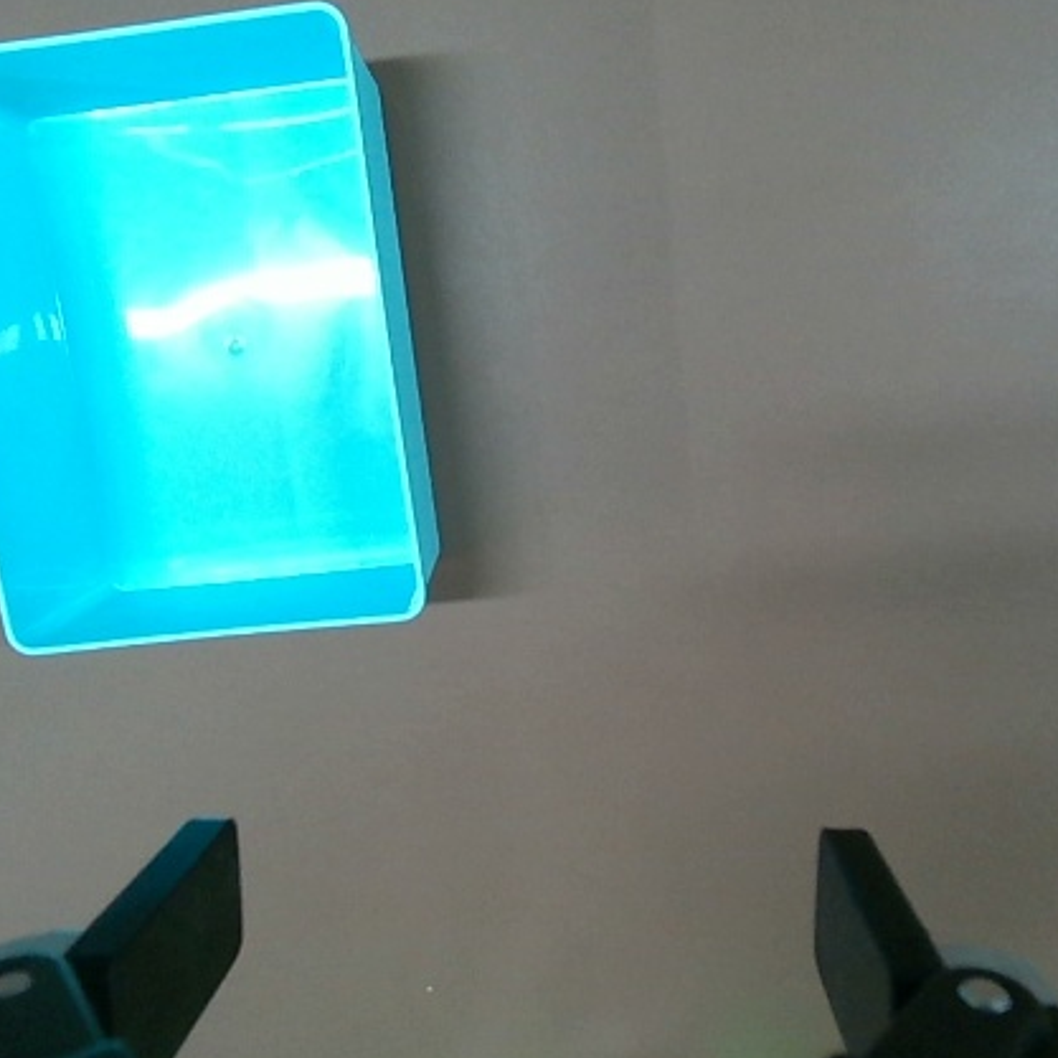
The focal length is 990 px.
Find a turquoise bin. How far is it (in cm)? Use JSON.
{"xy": [153, 204], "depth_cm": 60.4}
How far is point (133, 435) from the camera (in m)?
0.630
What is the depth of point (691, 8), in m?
0.575
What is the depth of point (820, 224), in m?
0.594
